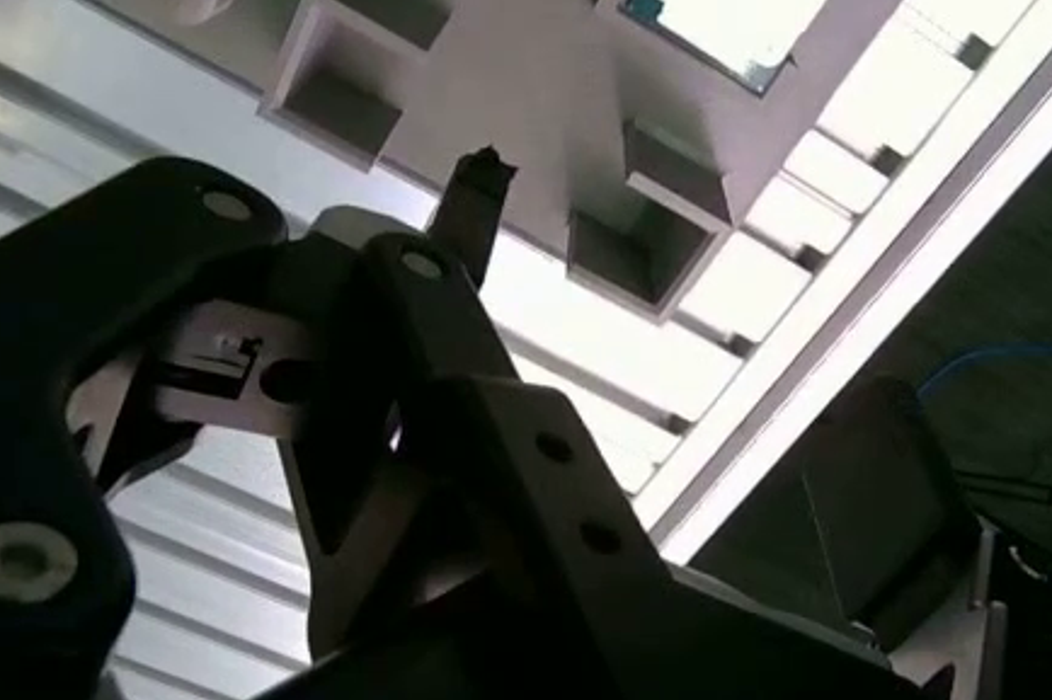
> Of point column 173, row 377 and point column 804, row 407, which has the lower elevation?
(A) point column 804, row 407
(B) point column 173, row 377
A
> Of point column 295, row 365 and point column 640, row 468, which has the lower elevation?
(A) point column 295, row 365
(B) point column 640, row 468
B
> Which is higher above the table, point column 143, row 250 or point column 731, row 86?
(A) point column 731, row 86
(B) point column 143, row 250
B
